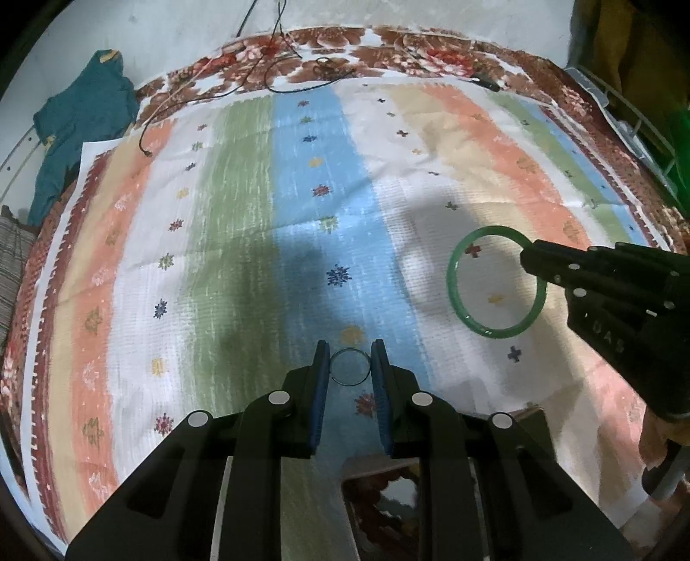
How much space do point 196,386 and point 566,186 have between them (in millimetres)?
593

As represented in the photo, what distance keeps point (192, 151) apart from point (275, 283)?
12.15 inches

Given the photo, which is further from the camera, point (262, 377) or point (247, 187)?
point (247, 187)

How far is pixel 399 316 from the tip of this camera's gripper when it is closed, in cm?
10.7

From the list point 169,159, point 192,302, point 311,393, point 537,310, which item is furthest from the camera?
point 169,159

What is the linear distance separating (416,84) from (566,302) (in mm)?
530

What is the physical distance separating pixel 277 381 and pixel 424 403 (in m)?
0.155

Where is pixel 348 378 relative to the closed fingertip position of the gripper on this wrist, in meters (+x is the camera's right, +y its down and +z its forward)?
(-0.001, 0.041, 0.074)

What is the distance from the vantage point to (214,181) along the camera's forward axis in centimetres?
30.7

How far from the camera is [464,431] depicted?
6.5 cm

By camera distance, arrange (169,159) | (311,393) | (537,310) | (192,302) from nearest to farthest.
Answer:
(311,393) < (537,310) < (192,302) < (169,159)

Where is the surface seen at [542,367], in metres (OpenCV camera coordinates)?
(0.187, 0.080, 0.199)

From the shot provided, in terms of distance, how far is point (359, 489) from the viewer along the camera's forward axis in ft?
0.407

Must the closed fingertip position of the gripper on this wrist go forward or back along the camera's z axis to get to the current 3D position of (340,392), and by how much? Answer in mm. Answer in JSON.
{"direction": "forward", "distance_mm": 69}

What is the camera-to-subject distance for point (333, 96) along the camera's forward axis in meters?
0.414

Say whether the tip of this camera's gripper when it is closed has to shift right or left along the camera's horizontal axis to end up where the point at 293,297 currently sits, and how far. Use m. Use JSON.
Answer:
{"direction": "left", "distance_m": 0.051}

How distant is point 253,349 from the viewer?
8.27 inches

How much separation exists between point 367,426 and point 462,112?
0.533m

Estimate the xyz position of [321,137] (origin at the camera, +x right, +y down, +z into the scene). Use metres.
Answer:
(-0.042, -0.217, 0.346)

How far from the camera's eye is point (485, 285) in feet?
0.782

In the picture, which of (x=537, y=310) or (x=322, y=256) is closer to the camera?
(x=537, y=310)

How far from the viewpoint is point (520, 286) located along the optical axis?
0.238 metres

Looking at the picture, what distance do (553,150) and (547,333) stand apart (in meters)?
0.433

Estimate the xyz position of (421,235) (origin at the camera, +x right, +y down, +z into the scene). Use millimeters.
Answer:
(74, -51, 263)

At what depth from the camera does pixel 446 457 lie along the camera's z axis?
2.04 inches

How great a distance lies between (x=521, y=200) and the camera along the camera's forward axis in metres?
0.294

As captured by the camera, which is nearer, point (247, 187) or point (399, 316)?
point (399, 316)
